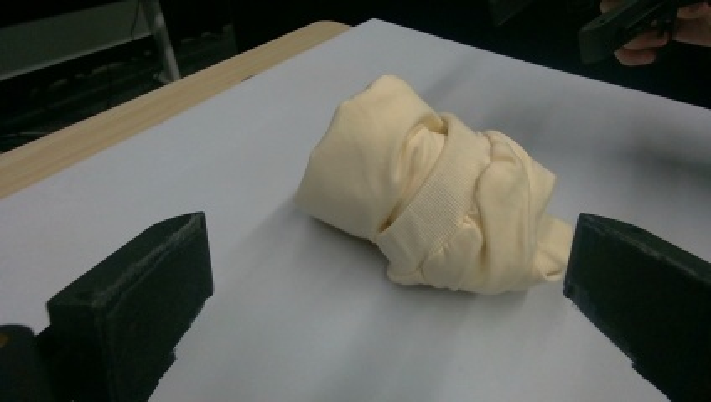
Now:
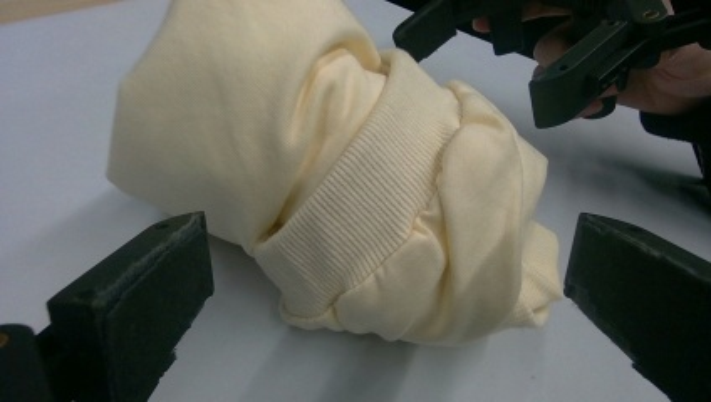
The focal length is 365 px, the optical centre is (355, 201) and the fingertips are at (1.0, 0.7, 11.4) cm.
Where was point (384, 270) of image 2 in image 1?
[448, 244]
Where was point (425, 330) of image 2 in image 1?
[473, 281]
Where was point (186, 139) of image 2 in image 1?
[343, 180]
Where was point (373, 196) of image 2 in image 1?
[440, 205]
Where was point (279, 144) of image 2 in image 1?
[390, 180]
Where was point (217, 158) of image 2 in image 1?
[358, 189]
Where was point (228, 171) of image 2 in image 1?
[364, 195]
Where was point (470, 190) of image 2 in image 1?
[495, 199]
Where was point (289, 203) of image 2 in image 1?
[395, 211]
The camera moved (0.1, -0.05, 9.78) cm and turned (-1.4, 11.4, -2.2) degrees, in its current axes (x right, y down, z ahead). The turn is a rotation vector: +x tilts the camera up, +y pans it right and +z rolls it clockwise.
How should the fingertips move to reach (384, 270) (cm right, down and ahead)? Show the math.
Match in image 1: (448, 244)
Lens distortion: small
Without the rotation = (448, 244) rotated by (1.4, -11.4, 2.2) degrees = (372, 236)
Disparity in y = 236 − 270 = -34 px
Pixels from centre = 236 − 201 = 35 px
Depth = (focal length × move down − pixels from centre × move ahead) / disparity = (365 × (-0.05) − 35 × 9.78) / (-34) = (-18.25 − 342.3) / (-34) = -360.55 / (-34) = 10.6 cm
Right of the camera = (x − centre x) × depth / focal length = (384 − 355) × 10.6 / 365 = 0.8 cm
Down from the camera = (y − centre y) × depth / focal length = (270 − 201) × 10.6 / 365 = 2.0 cm
Offset = (right, down, depth) − fingertips = (0.8, 2.0, 10.6) − (1.0, 0.7, 11.4) = (-0.2, 1.3, -0.8) cm
Between the fingers? yes
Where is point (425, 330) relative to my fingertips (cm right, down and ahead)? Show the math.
Match in image 1: (473, 281)
Lens distortion: small
Without the rotation = (473, 281) rotated by (1.4, -11.4, 2.2) degrees = (394, 271)
Disparity in y = 271 − 330 = -59 px
Pixels from centre = 271 − 201 = 70 px
Depth = (focal length × move down − pixels from centre × move ahead) / disparity = (365 × (-0.05) − 70 × 9.78) / (-59) = (-18.25 − 684.6) / (-59) = -702.85 / (-59) = 11.9 cm
Right of the camera = (x − centre x) × depth / focal length = (425 − 355) × 11.9 / 365 = 2.3 cm
Down from the camera = (y − centre y) × depth / focal length = (330 − 201) × 11.9 / 365 = 4.2 cm
Offset = (right, down, depth) − fingertips = (2.3, 4.2, 11.9) − (1.0, 0.7, 11.4) = (1.3, 3.5, 0.5) cm
Between the fingers? no
